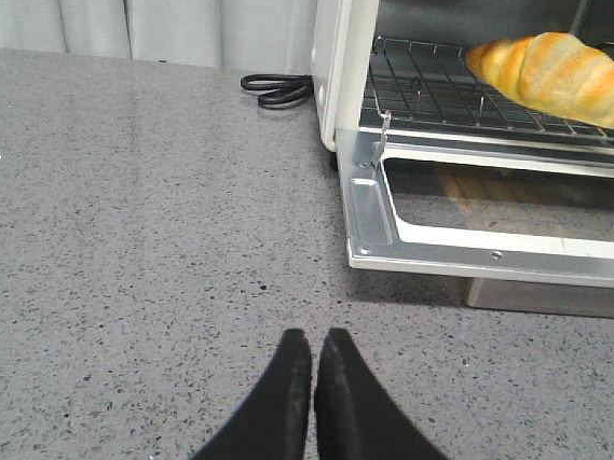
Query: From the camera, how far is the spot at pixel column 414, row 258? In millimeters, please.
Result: 290mm
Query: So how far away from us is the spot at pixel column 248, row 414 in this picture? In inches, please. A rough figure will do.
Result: 3in
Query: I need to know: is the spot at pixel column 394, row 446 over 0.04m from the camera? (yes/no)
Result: yes
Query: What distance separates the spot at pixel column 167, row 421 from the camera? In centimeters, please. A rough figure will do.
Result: 23cm
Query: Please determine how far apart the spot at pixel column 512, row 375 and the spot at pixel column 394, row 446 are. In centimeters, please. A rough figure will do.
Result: 23cm
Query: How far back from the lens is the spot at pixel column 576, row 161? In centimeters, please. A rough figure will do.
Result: 41cm
